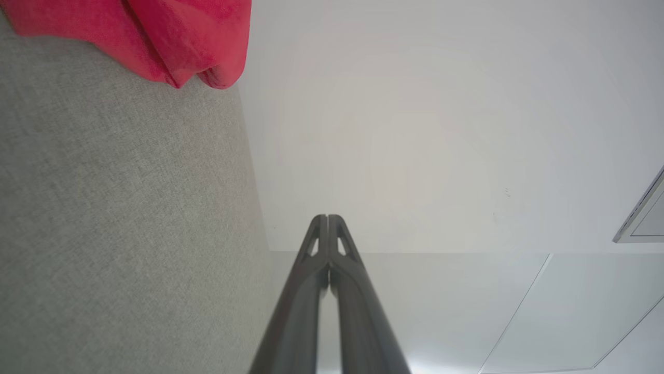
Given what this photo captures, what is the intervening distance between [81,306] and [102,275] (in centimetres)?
1.8

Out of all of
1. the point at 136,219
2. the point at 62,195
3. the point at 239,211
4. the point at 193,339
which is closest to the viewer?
the point at 62,195

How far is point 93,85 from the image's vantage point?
0.135 metres

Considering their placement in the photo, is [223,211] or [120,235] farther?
[223,211]

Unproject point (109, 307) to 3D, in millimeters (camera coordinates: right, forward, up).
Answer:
(-133, 147, -77)

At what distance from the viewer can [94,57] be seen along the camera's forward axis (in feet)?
0.443

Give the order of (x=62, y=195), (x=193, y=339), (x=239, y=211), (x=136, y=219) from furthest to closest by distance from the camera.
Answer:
(x=239, y=211) → (x=193, y=339) → (x=136, y=219) → (x=62, y=195)

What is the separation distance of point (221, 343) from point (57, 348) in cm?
19.1

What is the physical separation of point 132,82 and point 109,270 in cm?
11.8

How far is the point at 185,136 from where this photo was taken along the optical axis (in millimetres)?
218

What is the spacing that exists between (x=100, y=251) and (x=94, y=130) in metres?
0.069

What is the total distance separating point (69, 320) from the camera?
12.4 cm

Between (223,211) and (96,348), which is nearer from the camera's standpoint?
(96,348)

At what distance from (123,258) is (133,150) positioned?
6.9 centimetres

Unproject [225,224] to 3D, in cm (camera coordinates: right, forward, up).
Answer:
(-12.1, 29.3, -5.2)

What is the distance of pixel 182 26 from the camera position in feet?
0.478

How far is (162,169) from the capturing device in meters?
0.189

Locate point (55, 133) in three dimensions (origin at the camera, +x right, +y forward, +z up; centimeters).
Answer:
(-13.3, 11.7, 2.2)

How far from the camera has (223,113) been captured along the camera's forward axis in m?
0.295

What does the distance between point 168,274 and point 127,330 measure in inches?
1.73

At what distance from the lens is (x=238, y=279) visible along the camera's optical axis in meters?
0.331

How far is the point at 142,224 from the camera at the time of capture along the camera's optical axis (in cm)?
17.0
